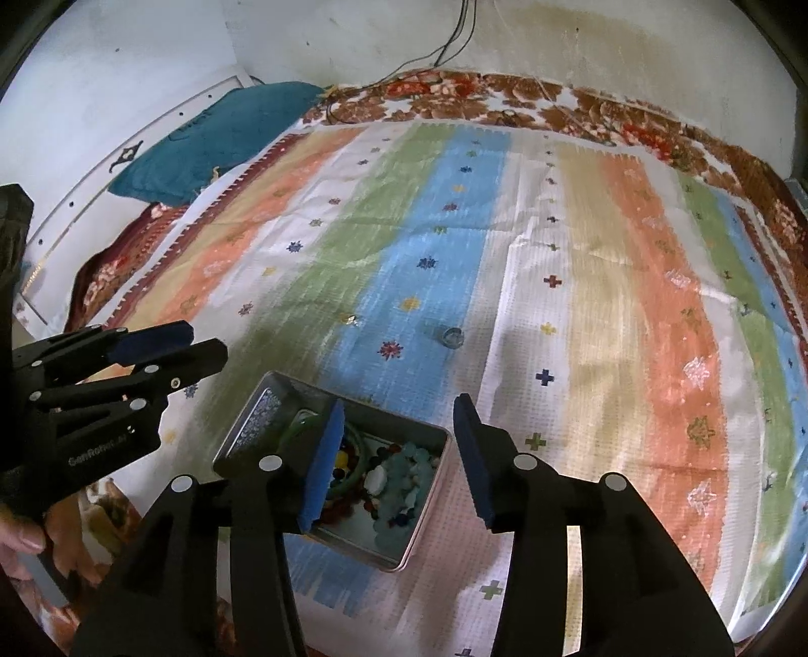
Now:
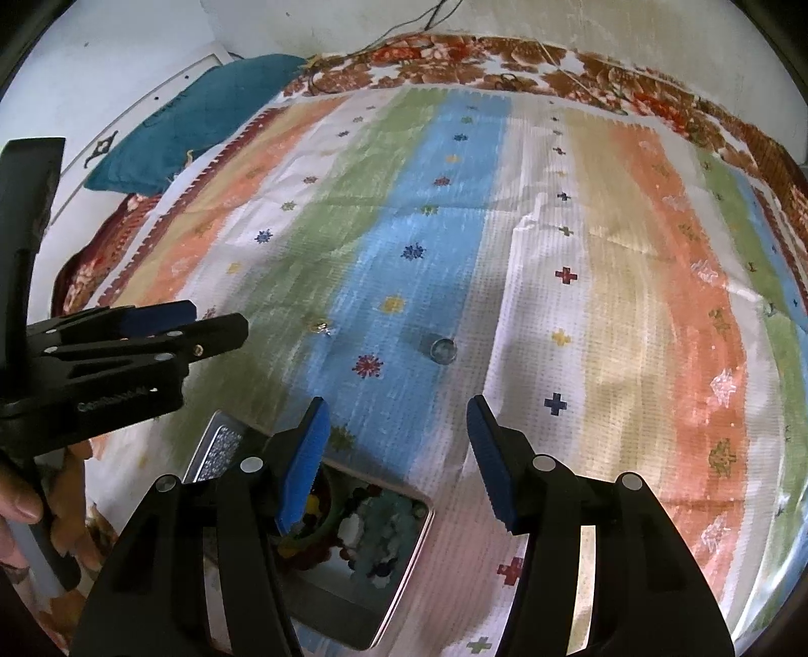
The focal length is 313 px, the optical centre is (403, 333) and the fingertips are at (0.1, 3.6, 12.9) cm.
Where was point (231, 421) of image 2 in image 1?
[276, 384]
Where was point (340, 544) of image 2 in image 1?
[365, 496]
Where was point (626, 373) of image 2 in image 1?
[605, 358]
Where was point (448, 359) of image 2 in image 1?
[456, 344]
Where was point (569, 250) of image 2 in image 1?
[556, 262]
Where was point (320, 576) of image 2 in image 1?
[345, 528]
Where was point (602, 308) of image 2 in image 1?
[582, 306]
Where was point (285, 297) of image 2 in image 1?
[317, 296]
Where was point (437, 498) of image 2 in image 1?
[450, 453]
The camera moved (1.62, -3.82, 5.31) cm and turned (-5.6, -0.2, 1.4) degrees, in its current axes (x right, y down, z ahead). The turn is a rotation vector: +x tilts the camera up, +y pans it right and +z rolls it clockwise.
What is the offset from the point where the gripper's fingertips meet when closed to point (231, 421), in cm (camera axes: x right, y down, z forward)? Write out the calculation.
Match in image 1: (276, 384)
Lens distortion: too large to triangulate
Estimated depth ≈ 17.2 cm
Right of the camera ≈ -11.0 cm
Down from the camera ≈ 5.6 cm
From the fingertips = (right, down, depth) - fingertips = (-11.0, 5.6, 17.2) - (0.1, 3.6, 12.9) = (-11.1, 2.0, 4.3) cm
Between the fingers? no
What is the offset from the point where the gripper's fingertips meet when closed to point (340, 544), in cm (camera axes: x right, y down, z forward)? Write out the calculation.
Match in image 1: (365, 496)
Lens distortion: too large to triangulate
Estimated depth ≈ 17.1 cm
Right of the camera ≈ -4.2 cm
Down from the camera ≈ 14.1 cm
From the fingertips = (right, down, depth) - fingertips = (-4.2, 14.1, 17.1) - (0.1, 3.6, 12.9) = (-4.3, 10.5, 4.2) cm
Between the fingers? no
